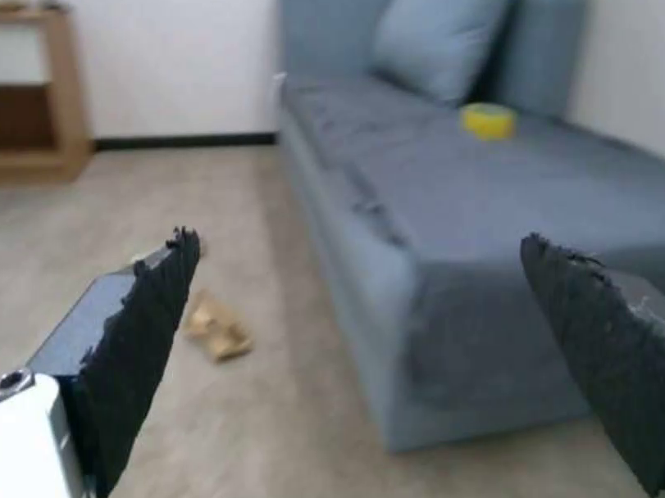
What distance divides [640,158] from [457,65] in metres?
0.512

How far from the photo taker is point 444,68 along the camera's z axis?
121.5 centimetres

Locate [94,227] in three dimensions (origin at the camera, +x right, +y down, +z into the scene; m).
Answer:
(-0.746, -0.051, 1.240)

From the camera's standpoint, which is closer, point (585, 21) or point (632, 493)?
point (632, 493)

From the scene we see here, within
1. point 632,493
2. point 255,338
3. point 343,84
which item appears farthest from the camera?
point 343,84

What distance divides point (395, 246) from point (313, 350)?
0.389 meters

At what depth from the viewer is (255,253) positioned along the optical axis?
1.183 meters

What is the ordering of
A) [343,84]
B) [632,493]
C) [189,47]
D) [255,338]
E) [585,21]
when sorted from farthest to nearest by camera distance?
[189,47] → [343,84] → [585,21] → [255,338] → [632,493]

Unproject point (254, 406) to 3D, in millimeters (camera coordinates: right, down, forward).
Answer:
(-149, 226, 760)

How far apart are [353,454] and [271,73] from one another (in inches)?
59.09

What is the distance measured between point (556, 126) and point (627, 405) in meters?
1.179

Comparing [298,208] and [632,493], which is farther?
[298,208]

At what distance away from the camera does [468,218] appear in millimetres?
621

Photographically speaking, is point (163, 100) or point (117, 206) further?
point (163, 100)

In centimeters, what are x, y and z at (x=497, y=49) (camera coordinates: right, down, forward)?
(53.5, -48.8, 129.0)

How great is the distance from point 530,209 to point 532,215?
0.020 meters

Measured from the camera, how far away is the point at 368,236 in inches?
24.31

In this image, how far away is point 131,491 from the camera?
618 millimetres

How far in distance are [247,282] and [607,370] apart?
101.7 centimetres

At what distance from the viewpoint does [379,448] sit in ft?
2.326

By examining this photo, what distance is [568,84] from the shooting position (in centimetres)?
118.0

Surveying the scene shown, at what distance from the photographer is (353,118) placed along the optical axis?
3.310 feet

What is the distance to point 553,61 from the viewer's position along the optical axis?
1.147 metres
